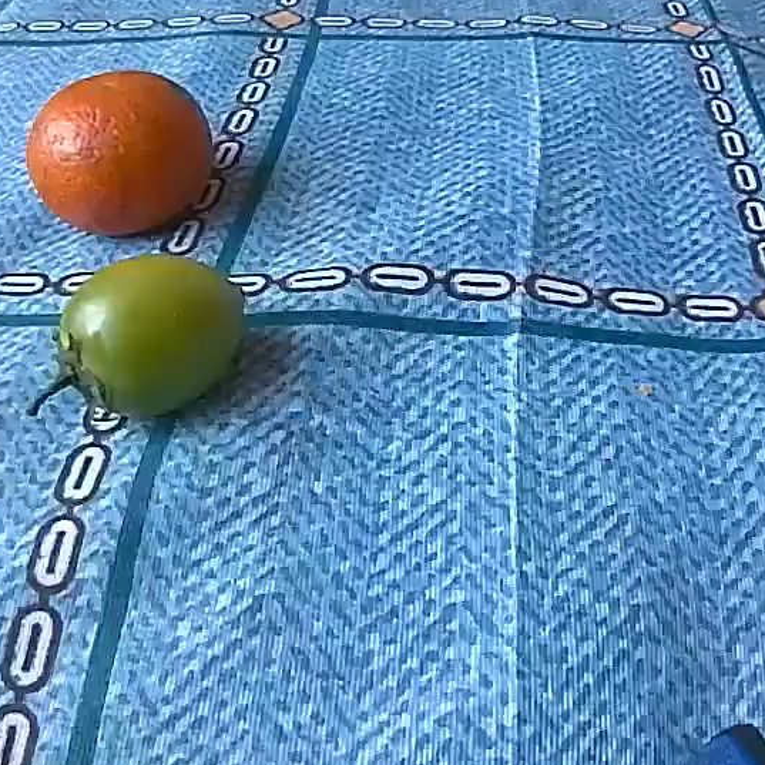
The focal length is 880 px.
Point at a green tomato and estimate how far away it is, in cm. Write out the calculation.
Pixel: (154, 335)
Edge pixels: (61, 314), (236, 360)
Size in pixels = √((236 - 61)² + (360 - 314)²) = 181 px
Real size ≈ 3.0 cm
Distance = focal length × real size / size in pixels = 880 × 3.0 / 181 = 14.6 cm
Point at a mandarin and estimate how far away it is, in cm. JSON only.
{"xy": [120, 150], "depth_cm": 16.4}
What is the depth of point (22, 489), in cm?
14.2
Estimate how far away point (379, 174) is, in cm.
19.3
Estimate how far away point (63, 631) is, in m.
0.126
